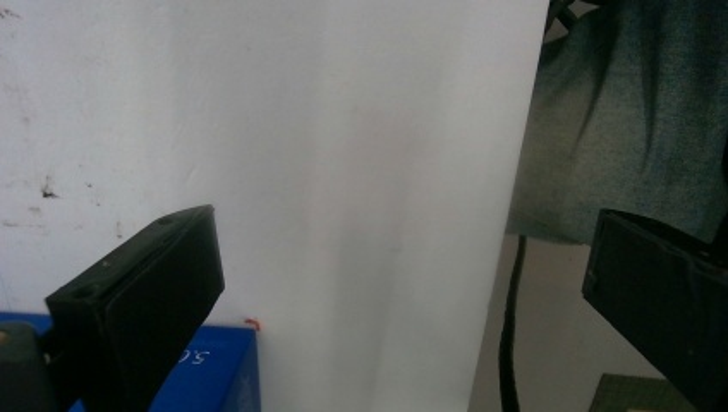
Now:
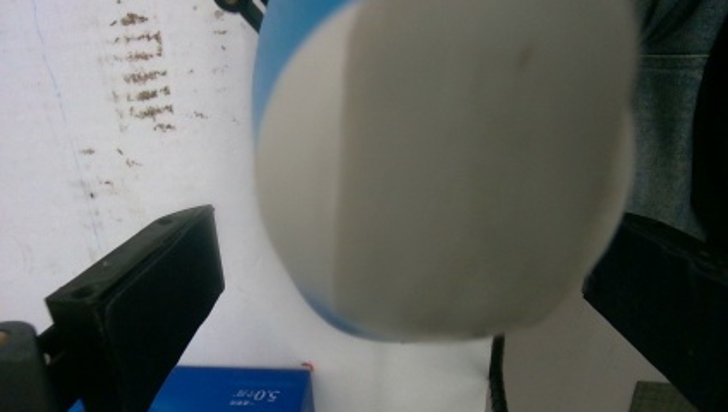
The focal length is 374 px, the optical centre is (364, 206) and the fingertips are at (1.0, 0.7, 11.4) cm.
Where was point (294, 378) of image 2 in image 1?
[231, 337]
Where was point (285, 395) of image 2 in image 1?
[217, 357]
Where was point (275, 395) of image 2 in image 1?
[203, 356]
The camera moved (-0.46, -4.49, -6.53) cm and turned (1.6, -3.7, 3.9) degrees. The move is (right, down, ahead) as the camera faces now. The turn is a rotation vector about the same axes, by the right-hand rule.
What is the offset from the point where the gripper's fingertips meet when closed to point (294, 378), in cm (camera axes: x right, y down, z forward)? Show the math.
Same point in image 1: (231, 337)
Lens distortion: small
Without the rotation = (231, 337) rotated by (-1.6, 3.7, -3.9) degrees = (266, 354)
Parallax in x = 266 − 294 = -28 px
Pixels from centre = 266 − 364 = -98 px
Depth = (focal length × move right − pixels from centre × move ahead) / parallax = (374 × (-0.46) − (-98) × (-6.53)) / (-28) = (-172.04 − 639.94) / (-28) = -811.98 / (-28) = 29.0 cm
Right of the camera = (x − centre x) × depth / focal length = (294 − 364) × 29.0 / 374 = -5.4 cm
Down from the camera = (y − centre y) × depth / focal length = (378 − 206) × 29.0 / 374 = 13.3 cm
Offset = (right, down, depth) − fingertips = (-5.4, 13.3, 29.0) − (1.0, 0.7, 11.4) = (-6.4, 12.6, 17.6) cm
Is that point where the fingertips would close? no
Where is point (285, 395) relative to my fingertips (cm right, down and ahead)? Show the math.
Same point in image 1: (217, 357)
Lens distortion: small
Without the rotation = (217, 357) rotated by (-1.6, 3.7, -3.9) degrees = (253, 375)
Parallax in x = 253 − 285 = -32 px
Pixels from centre = 253 − 364 = -111 px
Depth = (focal length × move right − pixels from centre × move ahead) / parallax = (374 × (-0.46) − (-111) × (-6.53)) / (-32) = (-172.04 − 724.83) / (-32) = -896.87 / (-32) = 28.0 cm
Right of the camera ≈ -5.9 cm
Down from the camera ≈ 14.3 cm
Offset = (right, down, depth) − fingertips = (-5.9, 14.3, 28.0) − (1.0, 0.7, 11.4) = (-6.9, 13.6, 16.6) cm
Is that point where the fingertips would close? no
